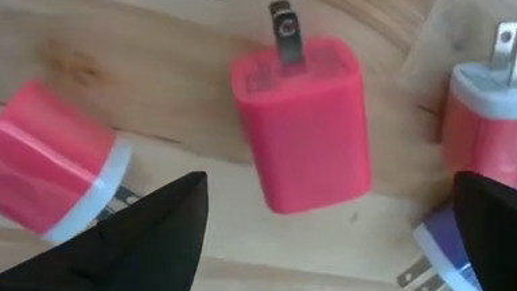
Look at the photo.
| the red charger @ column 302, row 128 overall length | 2.4 in |
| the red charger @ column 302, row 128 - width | 1.2 in |
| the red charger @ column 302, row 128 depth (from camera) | 4.3 in |
